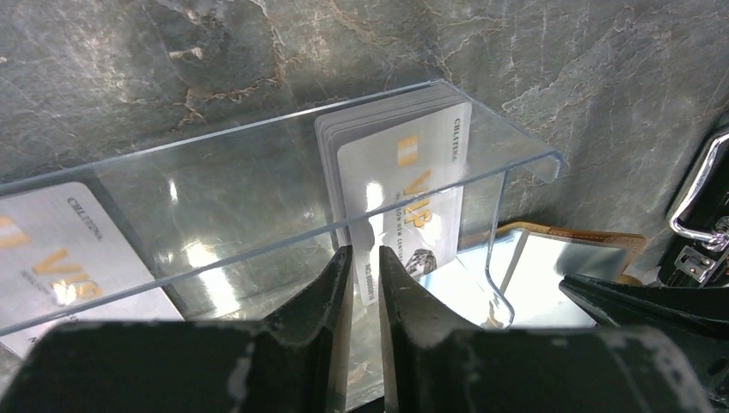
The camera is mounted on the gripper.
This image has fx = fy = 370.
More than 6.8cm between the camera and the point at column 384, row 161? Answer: Yes
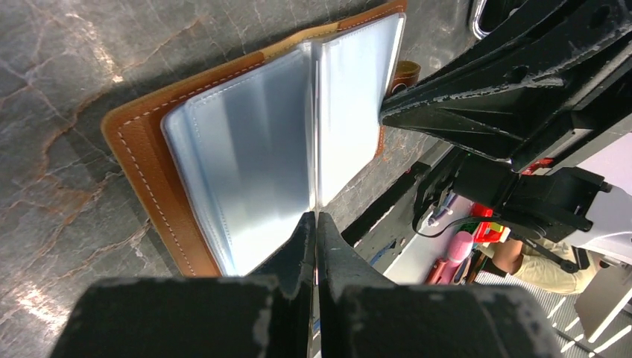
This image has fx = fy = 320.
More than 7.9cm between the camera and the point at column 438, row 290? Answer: No
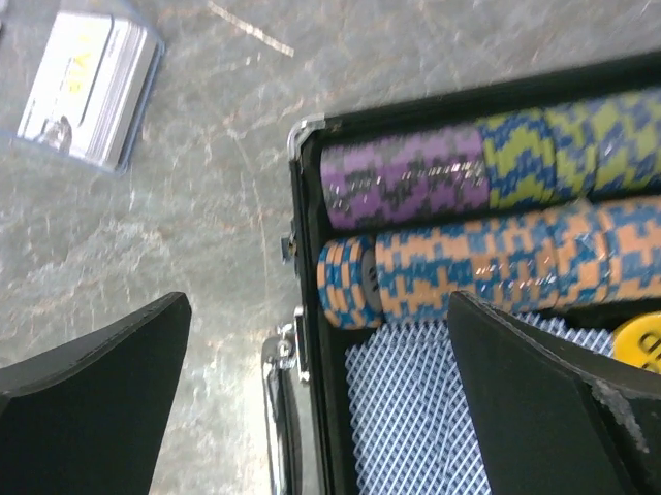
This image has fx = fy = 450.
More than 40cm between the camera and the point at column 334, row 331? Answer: No
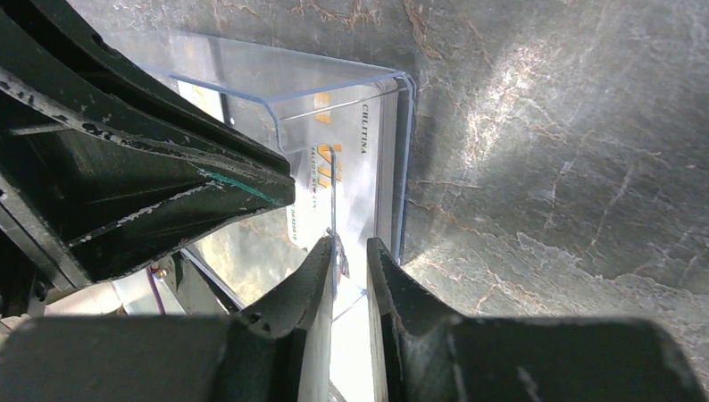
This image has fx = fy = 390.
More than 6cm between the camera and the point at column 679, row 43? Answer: Yes
